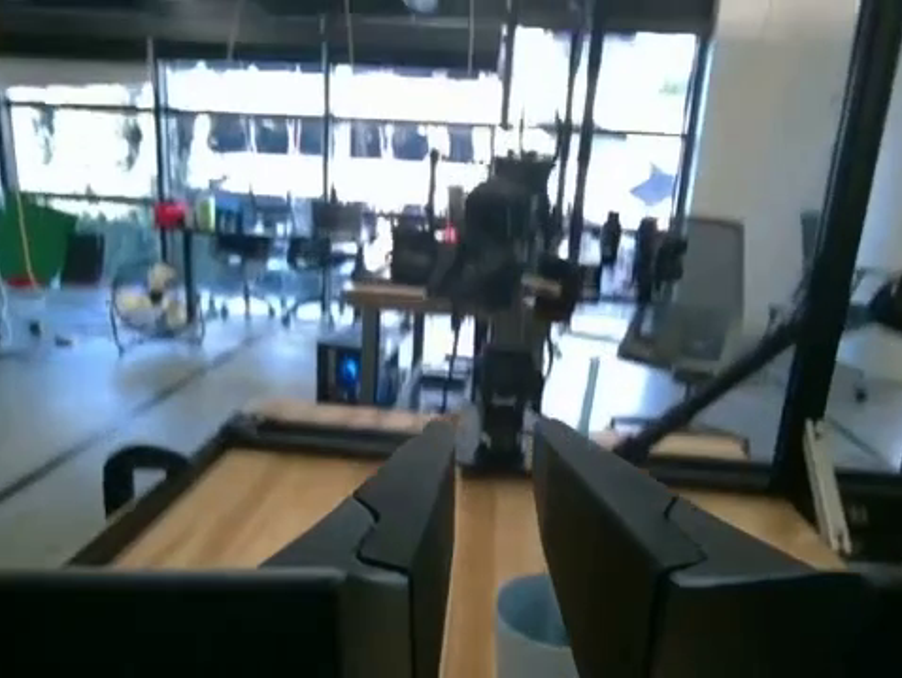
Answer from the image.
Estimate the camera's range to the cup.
359 mm
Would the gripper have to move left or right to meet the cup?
right
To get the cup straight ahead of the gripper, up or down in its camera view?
down
